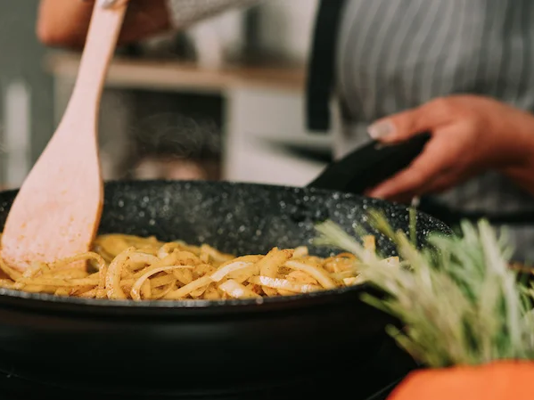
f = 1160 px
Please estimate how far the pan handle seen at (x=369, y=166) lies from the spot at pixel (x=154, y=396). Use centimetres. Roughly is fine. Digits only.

26

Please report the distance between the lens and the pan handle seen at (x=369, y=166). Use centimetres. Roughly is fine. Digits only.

79

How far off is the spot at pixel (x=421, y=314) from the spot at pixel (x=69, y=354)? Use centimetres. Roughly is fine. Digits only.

18

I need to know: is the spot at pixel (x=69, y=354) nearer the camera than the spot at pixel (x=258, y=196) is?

yes

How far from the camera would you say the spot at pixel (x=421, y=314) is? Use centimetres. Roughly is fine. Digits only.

52

